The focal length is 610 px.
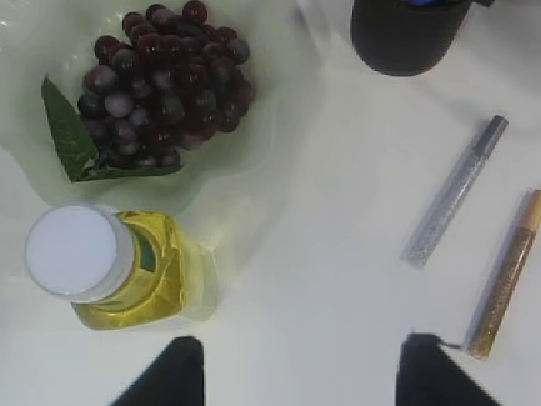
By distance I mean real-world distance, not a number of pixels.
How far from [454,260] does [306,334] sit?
12.0cm

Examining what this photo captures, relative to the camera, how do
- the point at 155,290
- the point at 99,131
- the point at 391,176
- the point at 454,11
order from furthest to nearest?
the point at 391,176 > the point at 99,131 > the point at 454,11 > the point at 155,290

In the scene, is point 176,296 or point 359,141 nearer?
point 176,296

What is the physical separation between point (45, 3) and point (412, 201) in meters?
0.304

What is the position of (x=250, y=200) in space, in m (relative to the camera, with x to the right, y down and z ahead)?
(-0.015, -0.002, 0.462)

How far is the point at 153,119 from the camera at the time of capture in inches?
16.17

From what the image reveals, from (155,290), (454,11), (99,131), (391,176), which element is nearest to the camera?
(155,290)

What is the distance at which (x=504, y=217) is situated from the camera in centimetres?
44.9

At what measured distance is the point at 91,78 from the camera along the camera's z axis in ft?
1.284

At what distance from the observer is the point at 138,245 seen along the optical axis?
0.281 meters

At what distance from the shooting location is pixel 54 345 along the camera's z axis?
0.447 m

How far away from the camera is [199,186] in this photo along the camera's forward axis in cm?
41.5

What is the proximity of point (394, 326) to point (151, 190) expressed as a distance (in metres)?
0.197

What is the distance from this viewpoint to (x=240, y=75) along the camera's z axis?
456 millimetres

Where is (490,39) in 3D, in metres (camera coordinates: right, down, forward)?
(0.172, -0.128, 0.480)

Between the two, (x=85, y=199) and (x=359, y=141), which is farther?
(x=359, y=141)

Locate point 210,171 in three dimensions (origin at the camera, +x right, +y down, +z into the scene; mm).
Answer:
(-41, -21, 425)

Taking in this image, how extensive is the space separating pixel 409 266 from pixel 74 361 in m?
0.250

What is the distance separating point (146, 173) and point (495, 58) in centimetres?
27.9

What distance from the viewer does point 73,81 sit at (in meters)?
0.482

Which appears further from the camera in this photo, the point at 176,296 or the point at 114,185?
the point at 114,185

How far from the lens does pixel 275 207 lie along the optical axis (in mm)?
460

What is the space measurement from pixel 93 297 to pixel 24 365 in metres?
0.226
